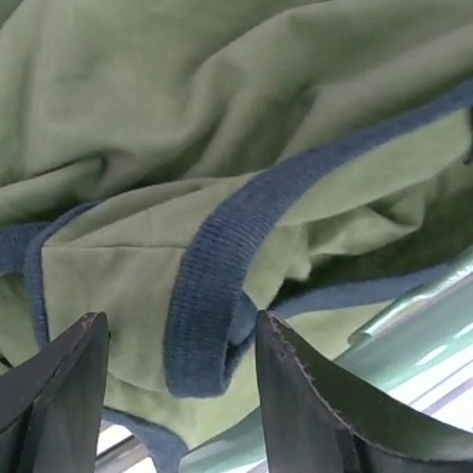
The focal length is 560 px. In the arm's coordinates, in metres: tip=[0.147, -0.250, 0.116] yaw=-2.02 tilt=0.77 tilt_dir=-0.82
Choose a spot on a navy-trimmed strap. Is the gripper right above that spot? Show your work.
Navy-trimmed strap: at (212, 290)
Going straight down, the gripper lands at: (179, 325)
Error right in the picture ≈ 0.006 m
Error up in the picture ≈ 0.011 m
Picture right, in the arm's axes = (cos(yaw), sin(yaw)) = (cos(-2.02), sin(-2.02)) = (-0.434, -0.901)
Picture up, in the arm's axes = (-sin(yaw), cos(yaw)) = (0.901, -0.434)
Move = error right × picture right + error up × picture up = 0.006 × (-0.434, -0.901) + 0.011 × (0.901, -0.434) = (0.007, -0.010) m
New position = tip + move = (0.147, -0.250) + (0.007, -0.010) = (0.154, -0.260) m
Distance to move = √(0.007² + (-0.010)²) = 0.012 m
Lined up (within 0.02 m)? 0.012 < 0.02, so yes
